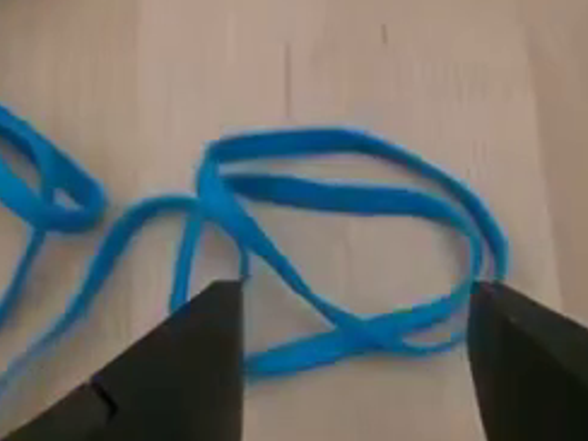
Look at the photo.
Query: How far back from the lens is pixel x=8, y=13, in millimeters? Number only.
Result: 182
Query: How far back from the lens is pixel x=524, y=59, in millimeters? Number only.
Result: 181
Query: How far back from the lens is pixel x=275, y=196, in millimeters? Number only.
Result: 171
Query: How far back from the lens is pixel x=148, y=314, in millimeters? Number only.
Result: 164
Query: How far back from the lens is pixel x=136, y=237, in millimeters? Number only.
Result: 168
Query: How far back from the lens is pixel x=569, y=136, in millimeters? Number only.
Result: 175
